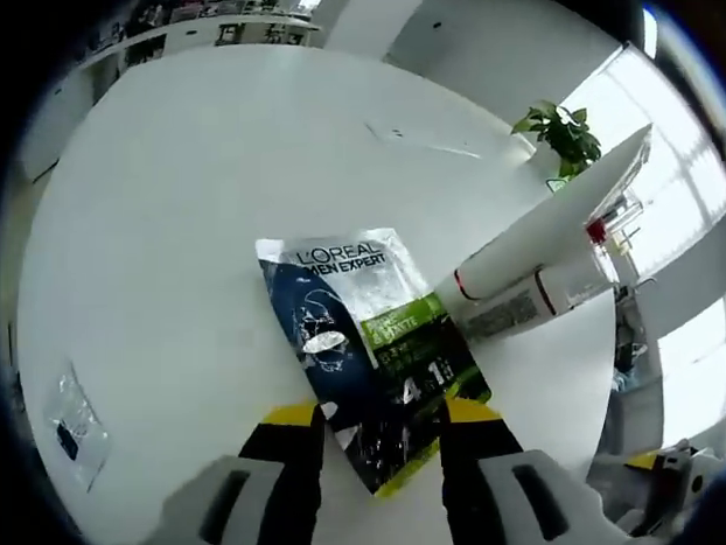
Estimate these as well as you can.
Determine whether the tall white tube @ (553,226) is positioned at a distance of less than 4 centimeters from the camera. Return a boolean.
false
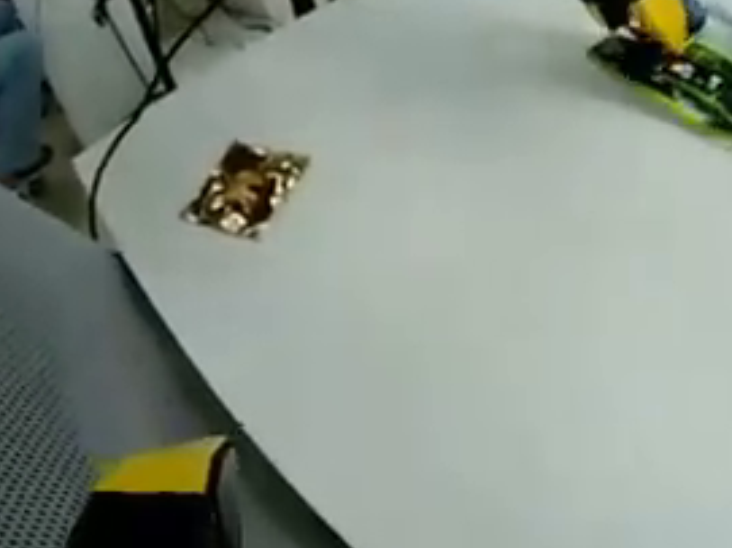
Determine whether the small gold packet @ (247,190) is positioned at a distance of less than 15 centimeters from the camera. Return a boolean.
false
